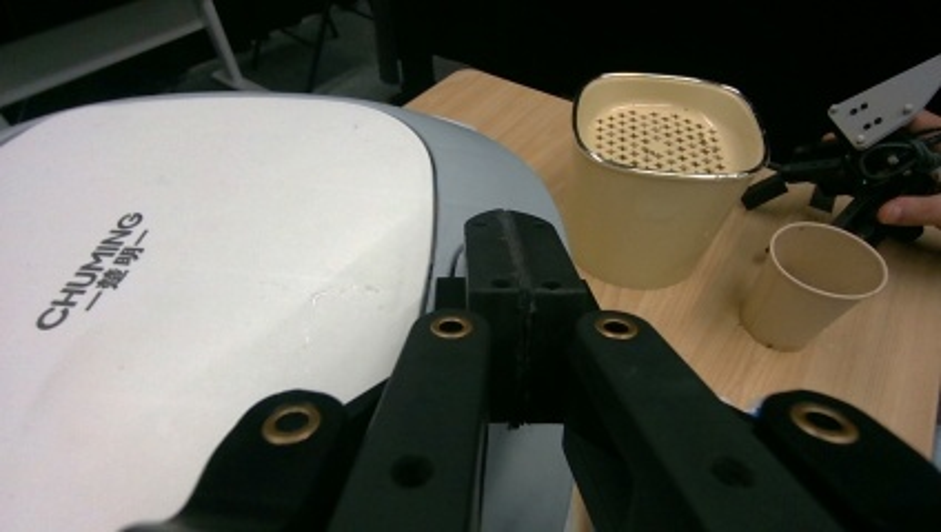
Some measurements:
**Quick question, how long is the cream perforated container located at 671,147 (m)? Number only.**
0.186

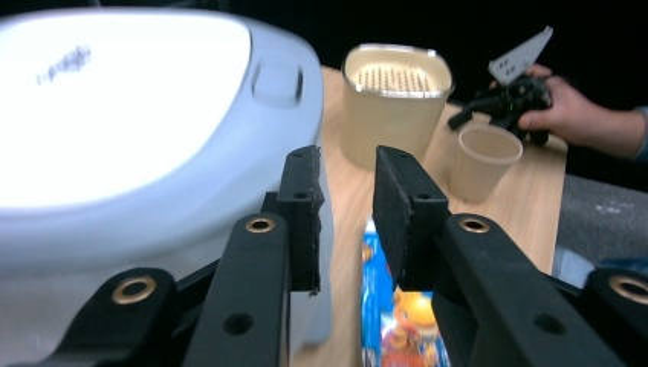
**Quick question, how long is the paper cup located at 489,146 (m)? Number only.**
0.094

